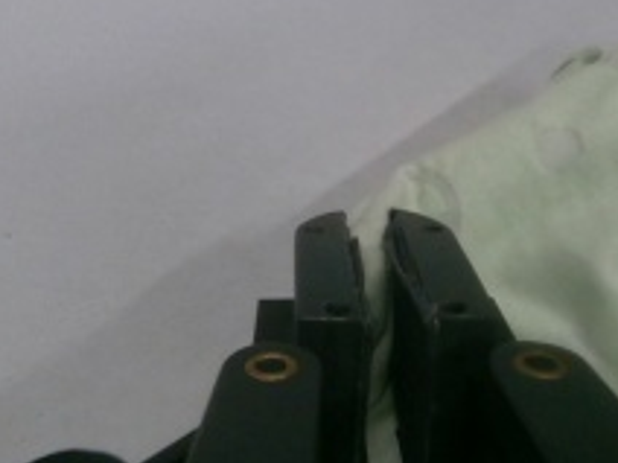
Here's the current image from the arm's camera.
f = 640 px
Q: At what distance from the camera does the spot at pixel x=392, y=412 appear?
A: about 3.5 in
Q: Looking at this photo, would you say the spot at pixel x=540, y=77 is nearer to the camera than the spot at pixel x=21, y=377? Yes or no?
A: no
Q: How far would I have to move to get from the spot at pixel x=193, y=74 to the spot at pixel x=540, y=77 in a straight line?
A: about 3.4 in
